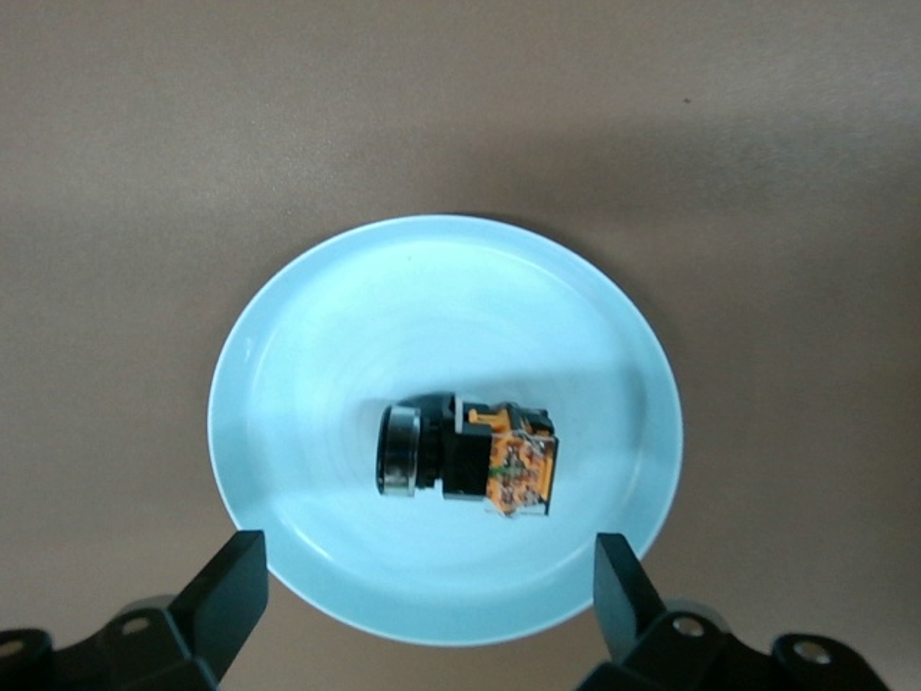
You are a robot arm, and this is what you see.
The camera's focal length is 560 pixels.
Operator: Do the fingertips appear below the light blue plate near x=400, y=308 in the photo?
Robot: Yes.
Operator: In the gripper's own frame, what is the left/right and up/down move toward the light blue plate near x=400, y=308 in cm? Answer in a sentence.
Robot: Jog 1.5 cm left and 7.4 cm up.
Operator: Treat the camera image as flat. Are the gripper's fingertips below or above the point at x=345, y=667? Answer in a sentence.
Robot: The gripper's fingertips appear above the point at x=345, y=667 in the camera image.
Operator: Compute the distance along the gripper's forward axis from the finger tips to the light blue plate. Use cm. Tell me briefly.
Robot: Approximately 5.8 cm.
